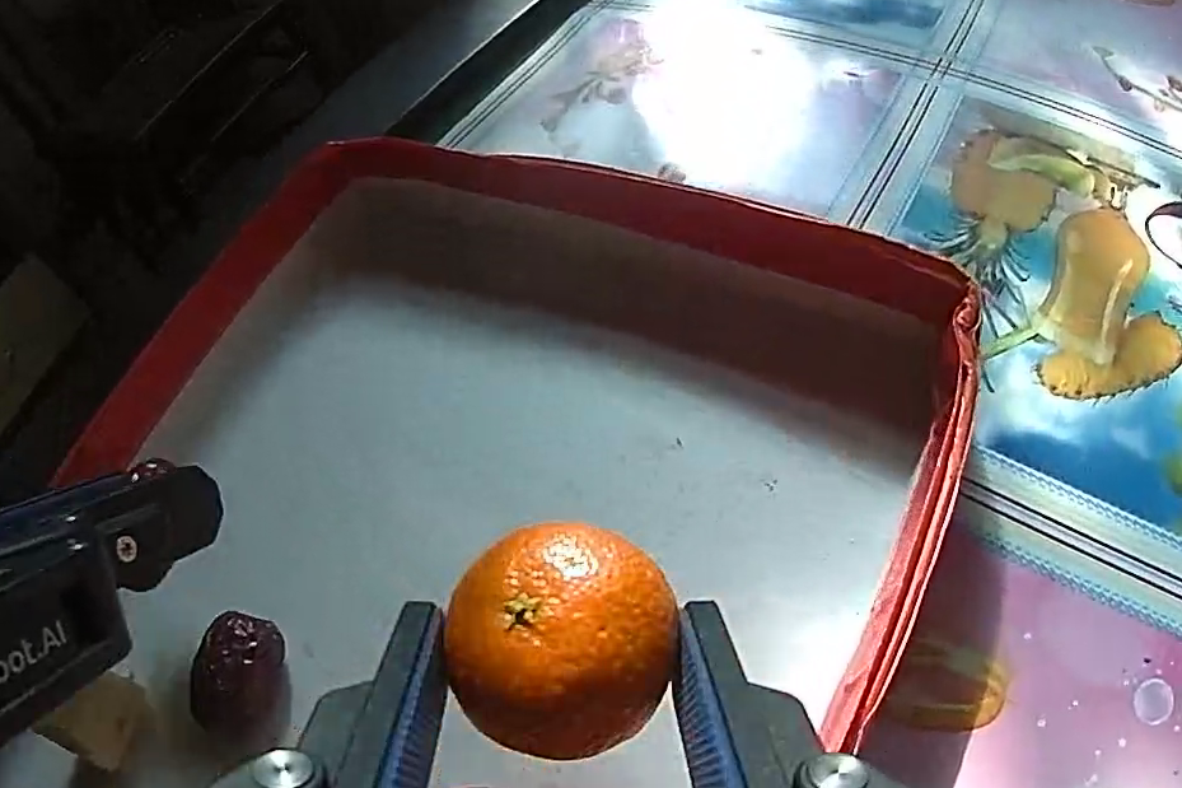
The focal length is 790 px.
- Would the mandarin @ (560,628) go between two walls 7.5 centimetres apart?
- Yes.
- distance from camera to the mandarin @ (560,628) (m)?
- Approx. 0.106 metres.
